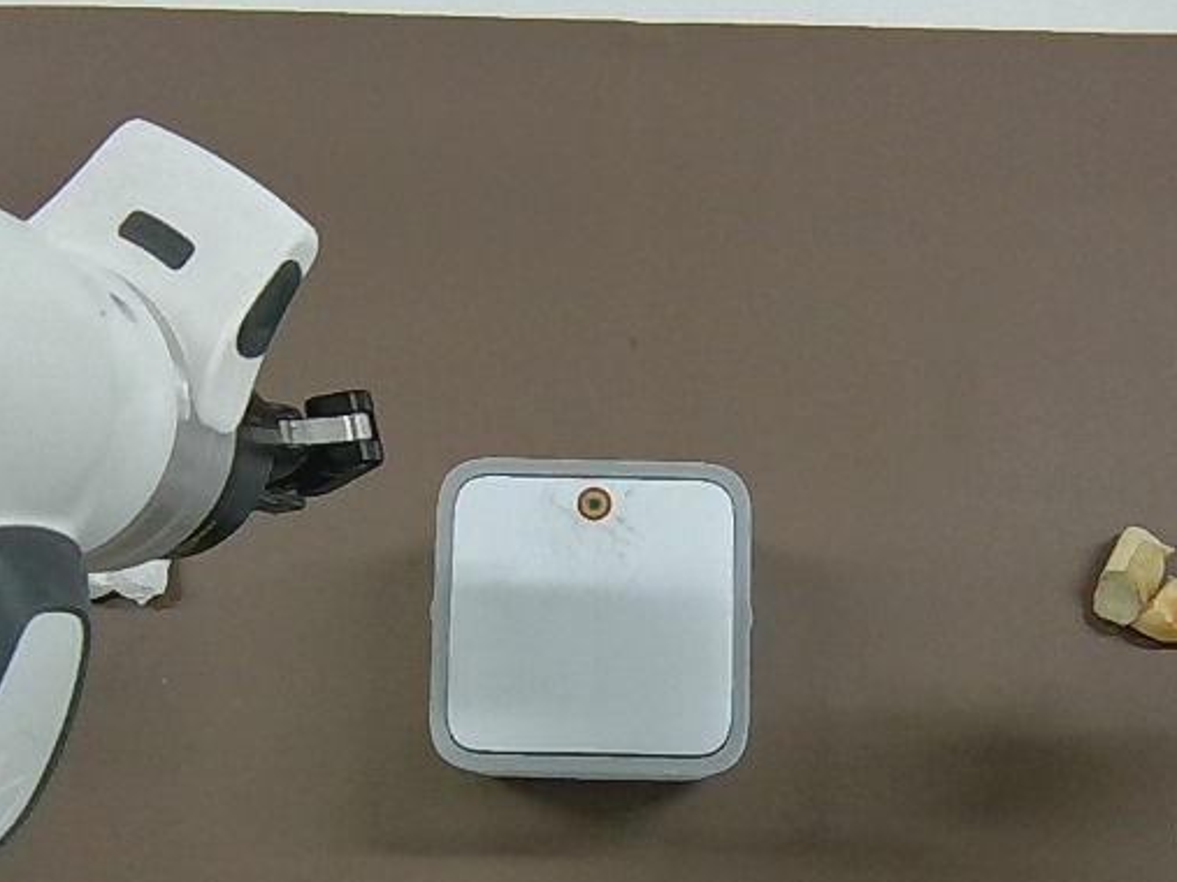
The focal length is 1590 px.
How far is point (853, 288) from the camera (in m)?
0.913
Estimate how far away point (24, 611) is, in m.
0.372
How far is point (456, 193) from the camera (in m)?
0.923
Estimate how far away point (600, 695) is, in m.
0.755
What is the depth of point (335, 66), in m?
0.927
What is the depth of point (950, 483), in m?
0.895
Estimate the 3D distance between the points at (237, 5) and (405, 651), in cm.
39.4
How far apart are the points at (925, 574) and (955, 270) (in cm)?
18.0
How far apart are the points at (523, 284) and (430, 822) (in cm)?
31.0
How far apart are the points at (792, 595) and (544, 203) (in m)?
0.270
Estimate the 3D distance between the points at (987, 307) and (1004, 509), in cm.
12.0
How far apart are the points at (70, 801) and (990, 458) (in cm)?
54.1
